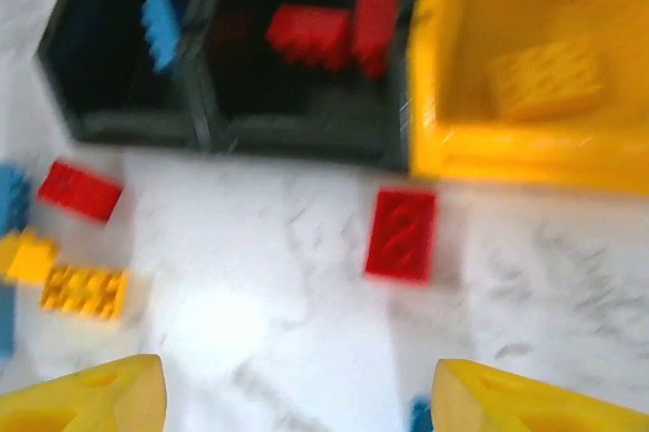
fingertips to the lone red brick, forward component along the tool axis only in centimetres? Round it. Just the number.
15
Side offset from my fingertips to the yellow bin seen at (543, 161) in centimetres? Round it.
11 to the right
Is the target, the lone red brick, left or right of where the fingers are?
right
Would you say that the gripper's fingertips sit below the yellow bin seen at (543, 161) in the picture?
Yes.
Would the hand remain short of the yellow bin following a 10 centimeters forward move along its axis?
Yes.
